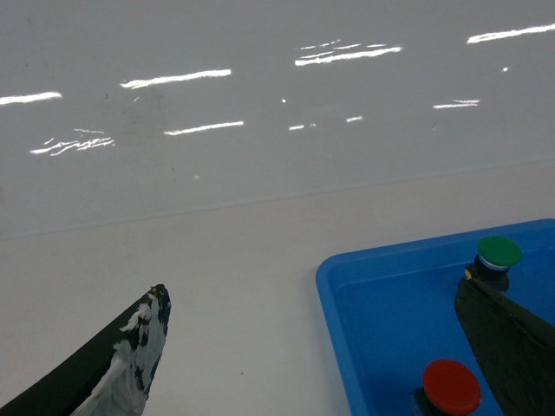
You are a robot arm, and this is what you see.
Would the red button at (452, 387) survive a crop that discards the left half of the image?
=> yes
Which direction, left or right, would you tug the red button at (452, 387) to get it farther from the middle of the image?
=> right
